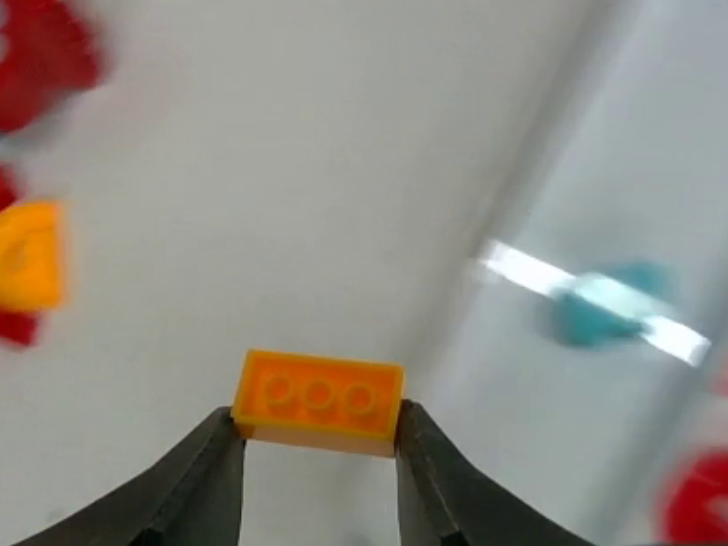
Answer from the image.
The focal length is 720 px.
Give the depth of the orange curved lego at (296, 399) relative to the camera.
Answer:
approximately 138 millimetres
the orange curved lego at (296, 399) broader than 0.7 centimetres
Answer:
yep
